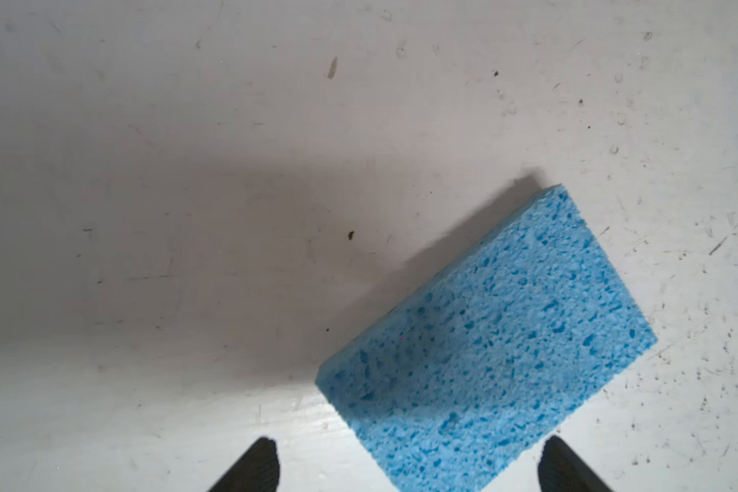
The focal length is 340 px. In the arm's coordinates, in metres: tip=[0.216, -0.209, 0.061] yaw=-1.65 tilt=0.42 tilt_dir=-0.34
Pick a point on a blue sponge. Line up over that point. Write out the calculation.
Blue sponge: at (511, 337)
Going straight down, the gripper lands at: (390, 390)
Offset right in the image ≈ 0.050 m
Offset up in the image ≈ 0.018 m
Image right, in the arm's axes = (cos(yaw), sin(yaw)) = (cos(-1.65), sin(-1.65)) = (-0.079, -0.997)
Image up, in the arm's axes = (-sin(yaw), cos(yaw)) = (0.997, -0.079)
Move = offset right · image right + offset up · image up = 0.050 · (-0.079, -0.997) + 0.018 · (0.997, -0.079) = (0.014, -0.051) m
Goal = tip + move = (0.216, -0.209) + (0.014, -0.051) = (0.230, -0.260) m
Distance to move = √(0.014² + (-0.051)²) = 0.053 m
Lined up before the move (within 0.02 m)? 0.053 ≥ 0.02, so no
